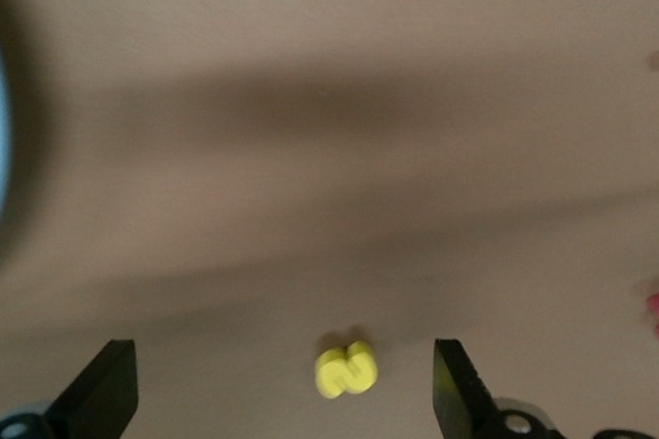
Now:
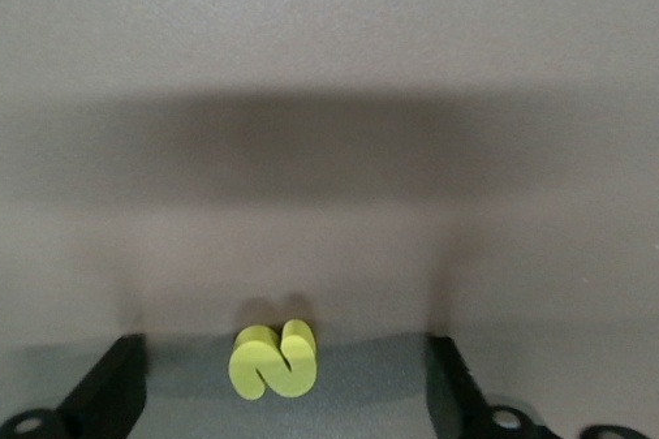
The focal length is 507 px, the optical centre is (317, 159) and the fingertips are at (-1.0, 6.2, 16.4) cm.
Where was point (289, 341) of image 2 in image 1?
[355, 358]
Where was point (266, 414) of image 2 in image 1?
[340, 406]
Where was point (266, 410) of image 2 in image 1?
[340, 404]
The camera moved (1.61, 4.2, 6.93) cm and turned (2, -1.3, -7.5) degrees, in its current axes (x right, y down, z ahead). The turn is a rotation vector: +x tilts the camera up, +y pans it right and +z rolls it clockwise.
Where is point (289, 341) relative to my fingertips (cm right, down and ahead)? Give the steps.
In image 1: (355, 358)
Lens distortion: small
Corrected for the turn = (355, 358) rotated by (-2, 1.3, 7.5) degrees = (339, 383)
Shift in x = 339 - 289 = 50 px
Pixels from centre = 339 - 317 = 22 px
Depth = (focal length · move right - pixels from centre · move ahead) / shift = (507 · 1.61 - 22 · 6.93) / 50 = (816.27 - 152.46) / 50 = 663.81 / 50 = 13.3 cm
Right of the camera = (x - centre x) · depth / focal length = (289 - 317) · 13.3 / 507 = -0.7 cm
Down from the camera = (y - centre y) · depth / focal length = (341 - 159) · 13.3 / 507 = 4.8 cm
From the fingertips = (right, down, depth) - fingertips = (-0.7, 4.8, 13.3) - (-1.0, 6.2, 16.4) = (0.3, -1.4, -3.1) cm
Would closing now pinch that exact spot? maybe
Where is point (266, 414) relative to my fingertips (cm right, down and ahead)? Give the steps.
In image 1: (340, 406)
Lens distortion: small
Corrected for the turn = (340, 406) rotated by (-2, 1.3, 7.5) degrees = (318, 430)
Shift in x = 318 - 266 = 52 px
Pixels from centre = 318 - 317 = 1 px
Depth = (focal length · move right - pixels from centre · move ahead) / shift = (507 · 1.61 - 1 · 6.93) / 52 = (816.27 - 6.93) / 52 = 809.34 / 52 = 15.6 cm
Right of the camera = (x - centre x) · depth / focal length = (266 - 317) · 15.6 / 507 = -1.6 cm
Down from the camera = (y - centre y) · depth / focal length = (414 - 159) · 15.6 / 507 = 7.8 cm
From the fingertips = (right, down, depth) - fingertips = (-1.6, 7.8, 15.6) - (-1.0, 6.2, 16.4) = (-0.6, 1.6, -0.8) cm
Would closing now pinch that exact spot? maybe
